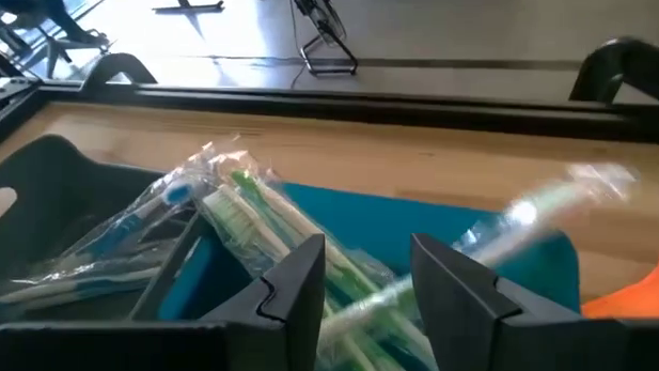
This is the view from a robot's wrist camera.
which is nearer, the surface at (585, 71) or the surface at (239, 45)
The nearer one is the surface at (585, 71).
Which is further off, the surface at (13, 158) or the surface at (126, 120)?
The surface at (126, 120), it's more distant.
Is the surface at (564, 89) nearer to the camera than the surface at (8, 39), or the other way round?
That's the surface at (564, 89).
